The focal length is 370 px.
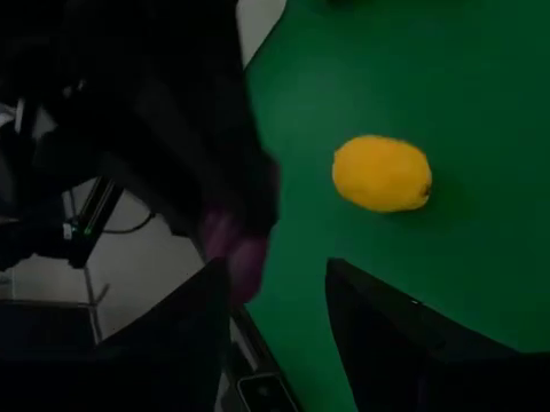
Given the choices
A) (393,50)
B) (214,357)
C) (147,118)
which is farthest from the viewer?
(393,50)

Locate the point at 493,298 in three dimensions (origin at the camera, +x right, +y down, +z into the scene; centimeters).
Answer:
(12.3, 5.2, 21.9)

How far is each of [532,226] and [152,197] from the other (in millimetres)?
203

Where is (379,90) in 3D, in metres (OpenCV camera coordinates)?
(0.081, -0.090, 0.299)

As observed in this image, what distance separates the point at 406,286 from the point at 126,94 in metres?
0.215

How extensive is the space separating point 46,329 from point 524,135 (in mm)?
2572

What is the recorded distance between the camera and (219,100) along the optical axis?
116 mm

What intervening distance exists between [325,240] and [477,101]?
0.142 meters

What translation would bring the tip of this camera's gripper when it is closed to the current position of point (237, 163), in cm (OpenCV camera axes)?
(-1.4, -3.3, 0.8)

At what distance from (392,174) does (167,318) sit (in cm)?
19.5

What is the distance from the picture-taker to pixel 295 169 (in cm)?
34.3

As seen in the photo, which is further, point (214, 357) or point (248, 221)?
point (248, 221)

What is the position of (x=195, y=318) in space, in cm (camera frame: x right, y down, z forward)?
(-1.4, 2.0, 6.6)

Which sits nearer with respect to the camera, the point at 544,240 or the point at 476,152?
the point at 544,240

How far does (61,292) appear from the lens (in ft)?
8.792

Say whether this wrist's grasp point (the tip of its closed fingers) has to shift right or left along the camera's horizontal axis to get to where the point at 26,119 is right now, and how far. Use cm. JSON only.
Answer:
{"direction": "left", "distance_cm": 9.5}

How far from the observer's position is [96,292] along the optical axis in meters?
2.435

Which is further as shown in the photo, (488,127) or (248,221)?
(488,127)

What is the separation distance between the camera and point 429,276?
245 millimetres

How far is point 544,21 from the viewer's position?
0.232m

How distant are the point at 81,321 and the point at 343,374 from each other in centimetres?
256.0

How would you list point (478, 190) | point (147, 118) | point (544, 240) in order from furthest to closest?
point (478, 190) > point (544, 240) > point (147, 118)

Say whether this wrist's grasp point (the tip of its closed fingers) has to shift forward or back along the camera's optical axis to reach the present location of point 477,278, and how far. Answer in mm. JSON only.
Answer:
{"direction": "forward", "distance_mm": 117}

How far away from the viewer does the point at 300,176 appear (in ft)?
1.104

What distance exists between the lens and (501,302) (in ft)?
0.709

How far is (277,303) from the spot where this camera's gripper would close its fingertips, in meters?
0.225

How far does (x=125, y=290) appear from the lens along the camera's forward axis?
210.4 centimetres
